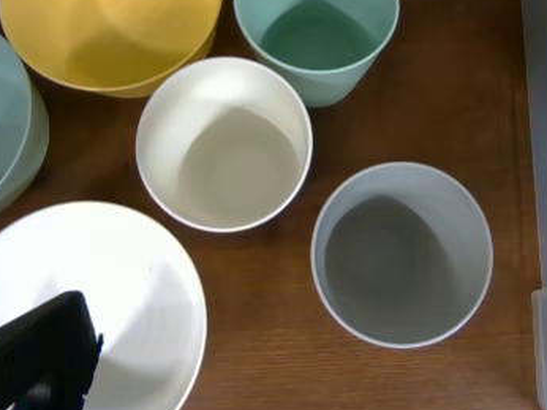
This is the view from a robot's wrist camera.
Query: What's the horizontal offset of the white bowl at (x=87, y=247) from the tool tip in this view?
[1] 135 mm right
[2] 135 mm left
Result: 2
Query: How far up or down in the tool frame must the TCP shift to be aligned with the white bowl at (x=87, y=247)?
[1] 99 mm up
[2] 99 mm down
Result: 2
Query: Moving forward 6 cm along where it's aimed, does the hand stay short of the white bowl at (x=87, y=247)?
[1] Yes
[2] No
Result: 1
